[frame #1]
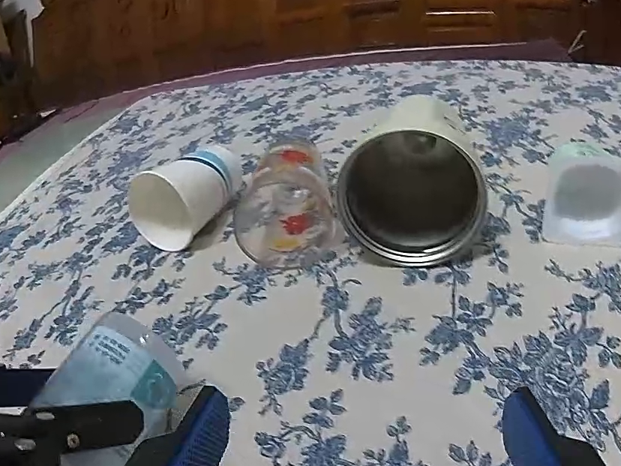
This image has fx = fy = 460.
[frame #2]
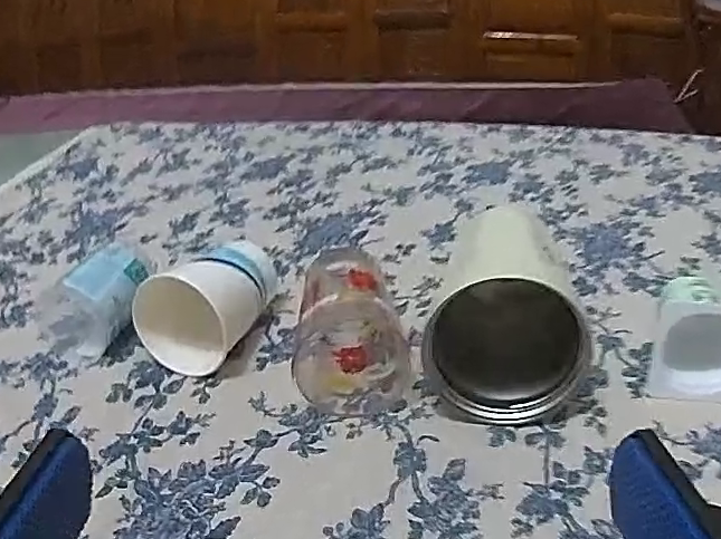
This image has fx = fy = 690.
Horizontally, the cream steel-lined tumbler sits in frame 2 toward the right.
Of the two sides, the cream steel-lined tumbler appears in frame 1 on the right.
